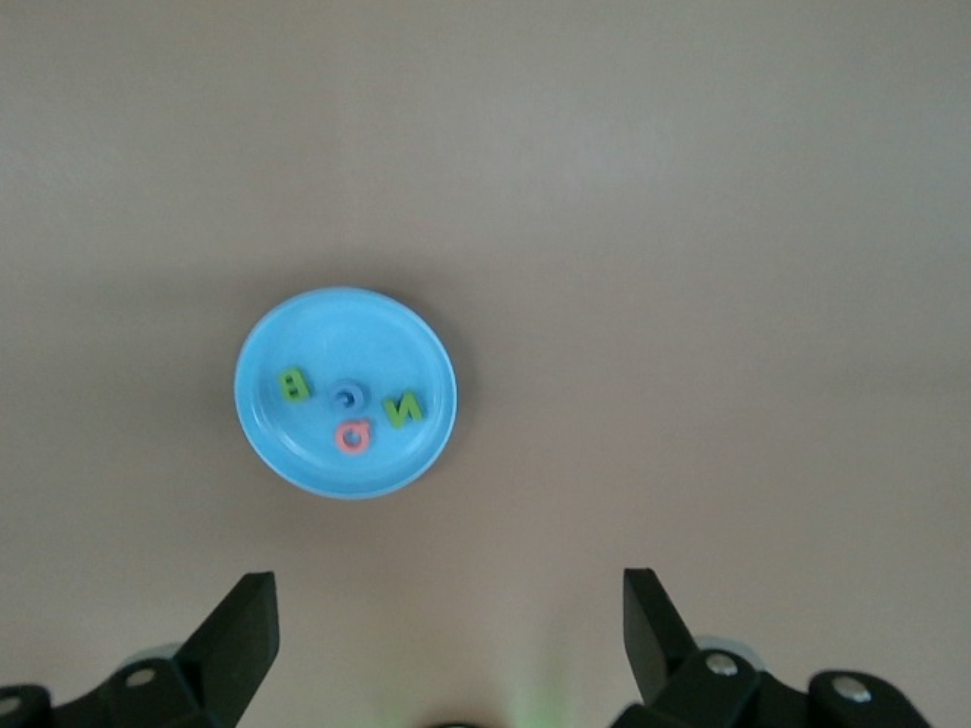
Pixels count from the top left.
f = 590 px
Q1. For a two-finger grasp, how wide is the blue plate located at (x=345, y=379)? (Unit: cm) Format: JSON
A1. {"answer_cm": 19.7}

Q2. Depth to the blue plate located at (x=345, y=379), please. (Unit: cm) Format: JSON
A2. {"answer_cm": 54.6}

